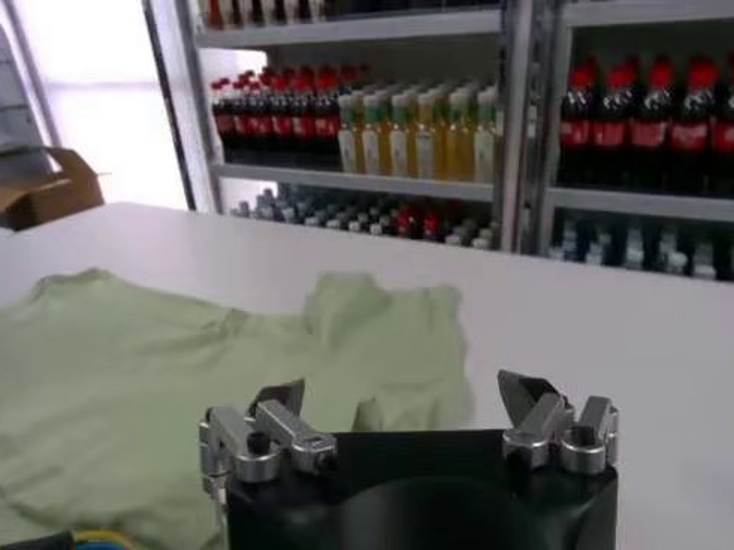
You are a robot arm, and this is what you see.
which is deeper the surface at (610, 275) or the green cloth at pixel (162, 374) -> The surface at (610, 275)
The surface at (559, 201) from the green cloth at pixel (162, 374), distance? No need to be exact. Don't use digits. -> Eight hundred ninety millimetres
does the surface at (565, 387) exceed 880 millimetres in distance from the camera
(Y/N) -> N
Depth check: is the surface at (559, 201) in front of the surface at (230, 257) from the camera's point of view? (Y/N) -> N
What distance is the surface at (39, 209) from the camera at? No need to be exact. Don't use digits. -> Two thousand six hundred ninety-two millimetres
